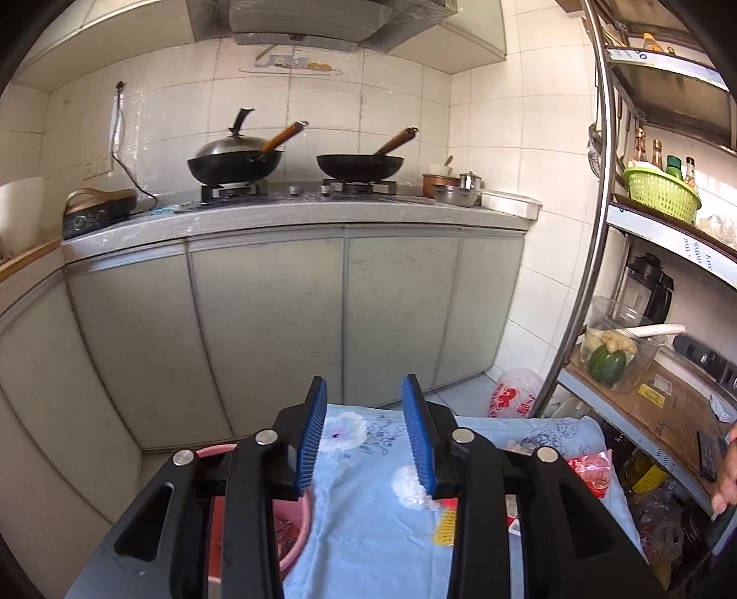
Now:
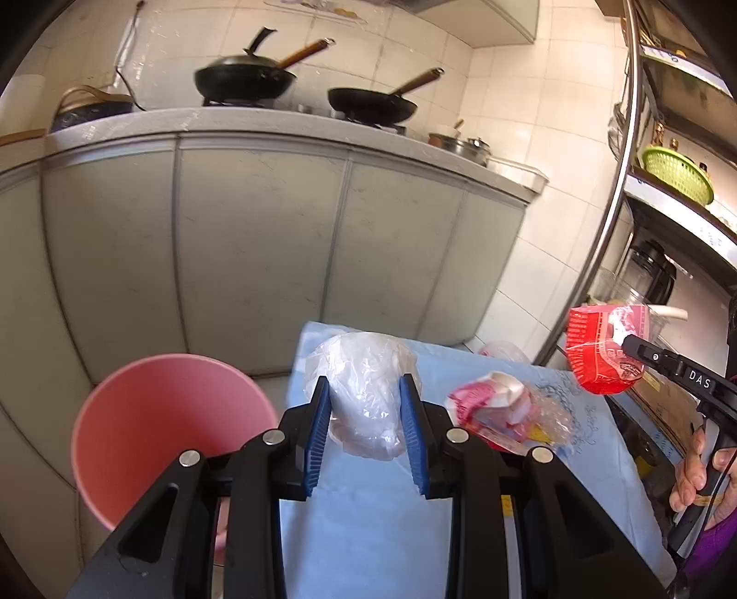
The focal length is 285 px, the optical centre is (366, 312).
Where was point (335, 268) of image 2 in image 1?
[348, 333]
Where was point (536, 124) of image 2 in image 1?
[522, 147]
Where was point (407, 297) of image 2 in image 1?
[421, 345]
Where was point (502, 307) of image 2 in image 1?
[515, 334]
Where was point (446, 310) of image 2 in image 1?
[460, 348]
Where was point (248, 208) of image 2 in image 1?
[262, 296]
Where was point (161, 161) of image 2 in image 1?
[175, 264]
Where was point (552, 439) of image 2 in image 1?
hidden
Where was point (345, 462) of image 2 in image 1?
[356, 516]
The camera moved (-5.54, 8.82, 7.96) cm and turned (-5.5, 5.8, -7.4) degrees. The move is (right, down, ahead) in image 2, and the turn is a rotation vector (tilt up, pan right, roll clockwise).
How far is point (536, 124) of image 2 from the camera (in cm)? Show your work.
Same point in image 1: (522, 147)
Lens distortion: too large to triangulate
Estimated depth ≈ 82.4 cm
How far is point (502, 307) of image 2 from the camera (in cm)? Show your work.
Same point in image 1: (515, 334)
Lens distortion: too large to triangulate
Estimated depth ≈ 114.3 cm
